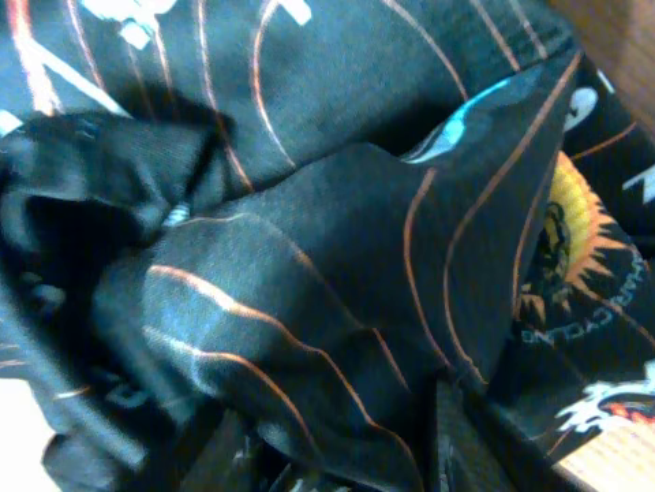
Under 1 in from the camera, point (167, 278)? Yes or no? No
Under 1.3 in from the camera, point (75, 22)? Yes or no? No
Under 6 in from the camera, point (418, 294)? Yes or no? Yes
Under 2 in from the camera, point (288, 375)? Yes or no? No
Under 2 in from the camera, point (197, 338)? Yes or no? No
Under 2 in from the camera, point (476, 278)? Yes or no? No
